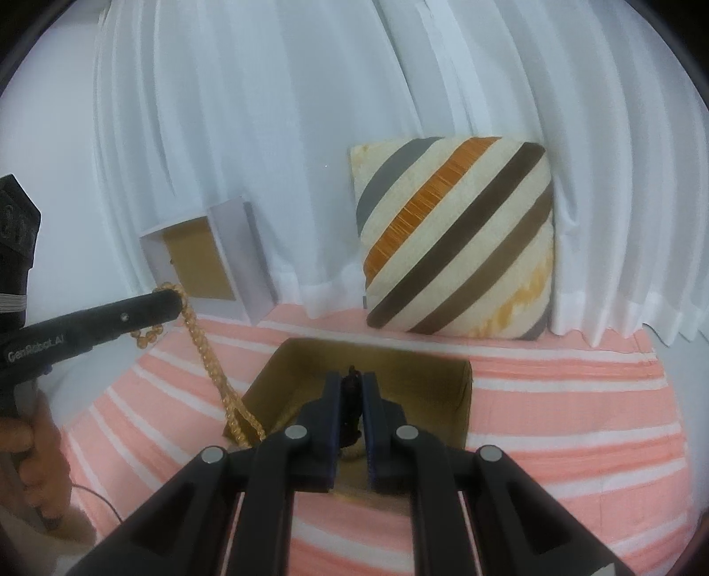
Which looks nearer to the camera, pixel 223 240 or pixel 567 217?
pixel 567 217

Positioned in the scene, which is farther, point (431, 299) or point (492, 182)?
point (431, 299)

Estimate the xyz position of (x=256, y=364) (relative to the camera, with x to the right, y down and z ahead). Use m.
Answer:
(-0.195, 0.123, 0.537)

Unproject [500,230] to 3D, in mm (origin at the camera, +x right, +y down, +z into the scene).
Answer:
(252, -127, 396)

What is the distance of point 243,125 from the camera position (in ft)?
1.583

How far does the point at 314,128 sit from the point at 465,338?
508mm

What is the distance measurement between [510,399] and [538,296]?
7.60 inches

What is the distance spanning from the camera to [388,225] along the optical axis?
0.471m

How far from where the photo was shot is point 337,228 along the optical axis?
55.4 cm

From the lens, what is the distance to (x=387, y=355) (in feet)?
1.236

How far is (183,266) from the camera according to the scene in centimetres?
81.9

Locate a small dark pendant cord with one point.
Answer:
[351, 390]

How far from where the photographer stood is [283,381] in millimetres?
427

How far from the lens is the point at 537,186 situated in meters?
0.357

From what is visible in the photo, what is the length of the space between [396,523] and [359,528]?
0.045 m

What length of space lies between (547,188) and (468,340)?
33.1cm

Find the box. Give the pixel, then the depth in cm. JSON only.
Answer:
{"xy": [426, 381], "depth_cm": 37.7}

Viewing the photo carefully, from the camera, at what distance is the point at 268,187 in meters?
0.556
